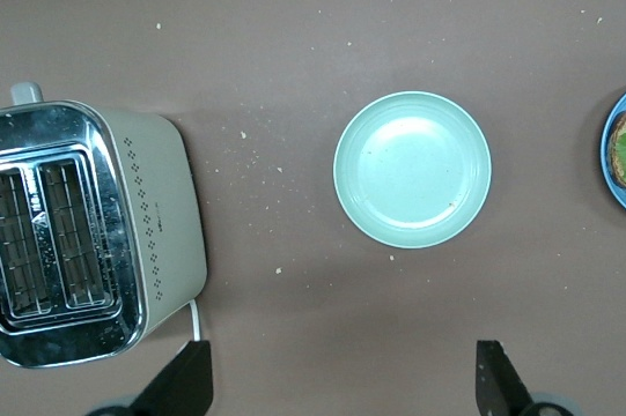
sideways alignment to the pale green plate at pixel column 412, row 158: Right by 59 mm.
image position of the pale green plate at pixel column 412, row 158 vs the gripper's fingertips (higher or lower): Higher.
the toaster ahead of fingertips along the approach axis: 244 mm.
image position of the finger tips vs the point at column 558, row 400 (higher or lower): Higher.
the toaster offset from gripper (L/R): Left by 238 mm.
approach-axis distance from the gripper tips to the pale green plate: 421 mm.
